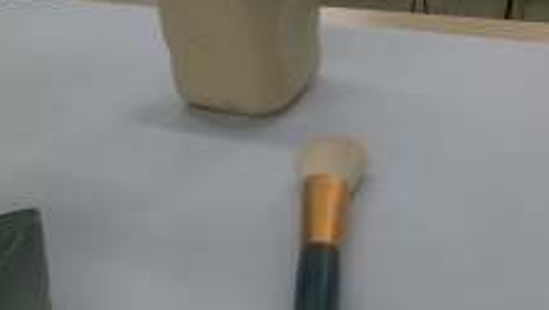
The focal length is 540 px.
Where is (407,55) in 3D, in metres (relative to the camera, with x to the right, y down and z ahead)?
(0.096, -0.072, 0.396)

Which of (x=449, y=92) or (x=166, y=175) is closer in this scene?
(x=166, y=175)

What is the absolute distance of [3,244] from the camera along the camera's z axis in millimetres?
74

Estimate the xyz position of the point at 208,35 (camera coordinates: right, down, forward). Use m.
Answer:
(-0.038, -0.068, 0.312)

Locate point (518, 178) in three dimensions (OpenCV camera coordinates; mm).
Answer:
(117, 12, 260)

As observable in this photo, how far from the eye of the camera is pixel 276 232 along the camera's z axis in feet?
0.796

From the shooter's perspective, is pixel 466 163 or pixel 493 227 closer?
pixel 493 227

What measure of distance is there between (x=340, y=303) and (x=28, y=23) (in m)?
0.494

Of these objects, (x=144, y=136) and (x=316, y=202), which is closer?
(x=316, y=202)

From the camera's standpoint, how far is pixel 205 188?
0.912 ft

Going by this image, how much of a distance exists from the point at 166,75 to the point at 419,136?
0.200 meters

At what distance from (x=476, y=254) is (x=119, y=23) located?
1.384 ft

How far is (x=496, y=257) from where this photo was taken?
0.218 meters

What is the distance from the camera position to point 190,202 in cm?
26.8

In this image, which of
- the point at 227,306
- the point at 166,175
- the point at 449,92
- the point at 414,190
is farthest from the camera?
the point at 449,92

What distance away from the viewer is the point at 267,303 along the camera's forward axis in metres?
0.207

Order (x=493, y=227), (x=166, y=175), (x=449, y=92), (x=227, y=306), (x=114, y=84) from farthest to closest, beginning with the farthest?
(x=114, y=84) > (x=449, y=92) > (x=166, y=175) > (x=493, y=227) > (x=227, y=306)

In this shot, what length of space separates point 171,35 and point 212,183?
0.101 meters

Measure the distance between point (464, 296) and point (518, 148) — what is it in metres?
0.112

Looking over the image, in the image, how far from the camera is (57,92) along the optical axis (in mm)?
401

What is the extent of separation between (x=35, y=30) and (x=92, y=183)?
31.2 cm

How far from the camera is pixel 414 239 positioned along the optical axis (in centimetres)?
23.0

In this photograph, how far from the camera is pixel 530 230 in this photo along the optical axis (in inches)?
9.01
